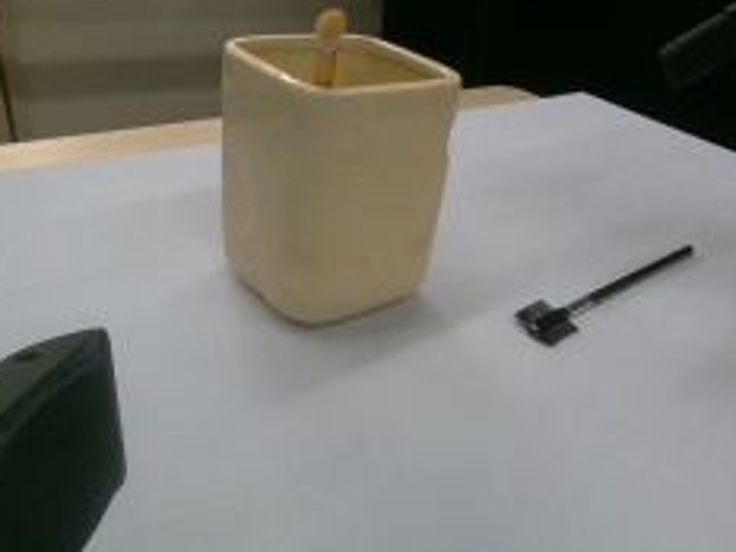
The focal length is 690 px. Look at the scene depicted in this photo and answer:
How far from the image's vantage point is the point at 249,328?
307mm

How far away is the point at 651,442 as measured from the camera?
0.272m

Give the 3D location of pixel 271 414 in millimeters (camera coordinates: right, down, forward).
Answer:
(-37, 53, 262)

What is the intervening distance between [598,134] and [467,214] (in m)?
0.232

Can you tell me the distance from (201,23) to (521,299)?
144.6 centimetres

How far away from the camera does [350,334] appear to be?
0.312m

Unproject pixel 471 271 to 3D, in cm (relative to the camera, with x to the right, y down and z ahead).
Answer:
(5.6, -0.2, 37.5)

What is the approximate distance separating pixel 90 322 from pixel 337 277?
0.360 ft

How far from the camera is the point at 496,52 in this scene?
154.2 centimetres

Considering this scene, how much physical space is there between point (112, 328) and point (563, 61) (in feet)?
4.221

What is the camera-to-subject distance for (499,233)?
419 mm

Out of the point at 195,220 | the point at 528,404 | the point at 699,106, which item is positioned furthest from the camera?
the point at 699,106

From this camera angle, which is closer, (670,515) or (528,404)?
(670,515)

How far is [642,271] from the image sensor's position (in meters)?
0.389

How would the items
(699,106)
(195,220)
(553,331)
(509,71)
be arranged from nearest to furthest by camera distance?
(553,331)
(195,220)
(699,106)
(509,71)

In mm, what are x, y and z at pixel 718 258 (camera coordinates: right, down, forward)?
(216, -11, 421)

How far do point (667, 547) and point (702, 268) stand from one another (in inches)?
8.95

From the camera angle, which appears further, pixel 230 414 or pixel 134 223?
pixel 134 223

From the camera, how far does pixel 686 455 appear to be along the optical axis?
10.55 inches

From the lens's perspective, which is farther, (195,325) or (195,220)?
(195,220)

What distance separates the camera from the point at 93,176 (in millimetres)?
421

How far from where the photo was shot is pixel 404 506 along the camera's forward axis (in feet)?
0.757

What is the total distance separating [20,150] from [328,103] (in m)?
0.337
